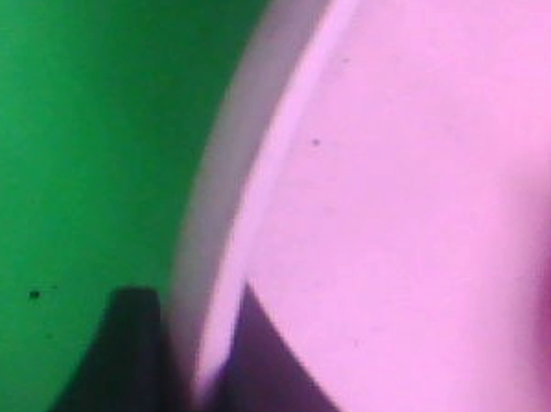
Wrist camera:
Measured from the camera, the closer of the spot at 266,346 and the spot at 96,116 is the spot at 266,346.
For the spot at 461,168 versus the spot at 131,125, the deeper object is the spot at 131,125.
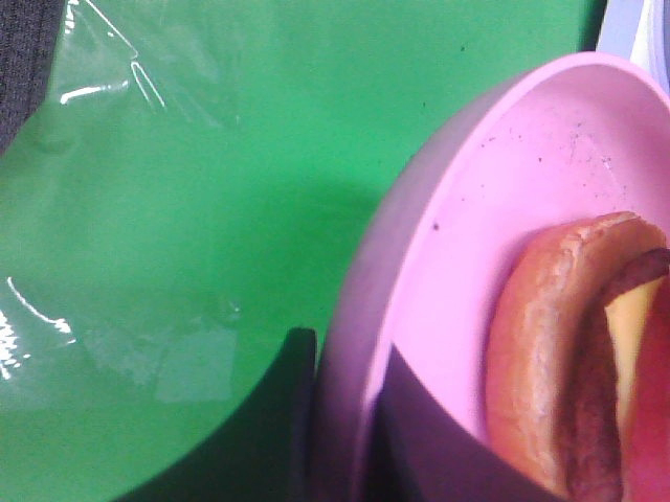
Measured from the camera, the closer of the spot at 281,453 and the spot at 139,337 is the spot at 281,453.
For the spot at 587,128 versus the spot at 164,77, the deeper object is the spot at 164,77.
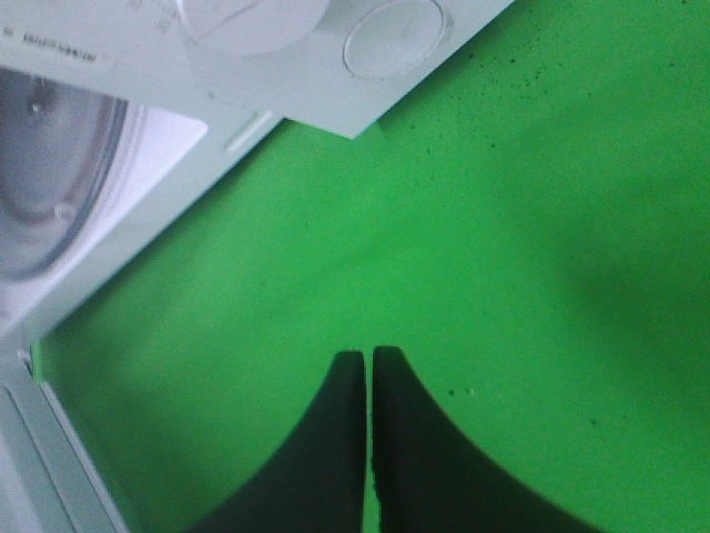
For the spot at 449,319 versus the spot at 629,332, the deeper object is the spot at 449,319.
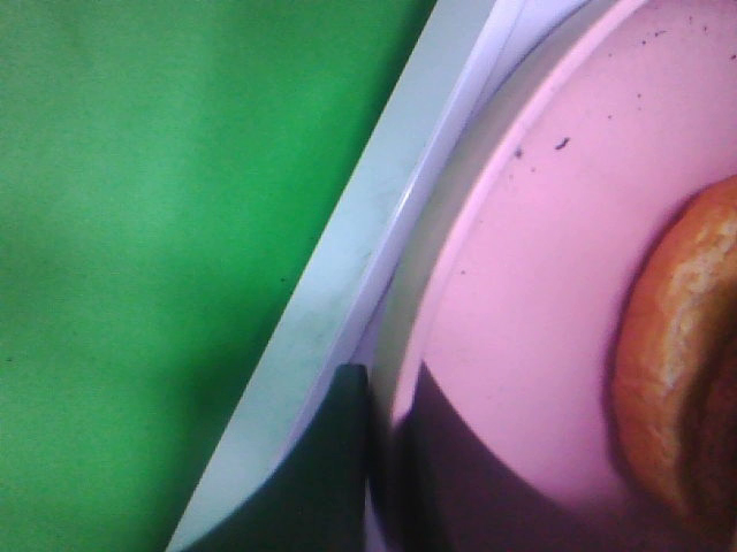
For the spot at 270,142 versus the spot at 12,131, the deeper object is the spot at 270,142.
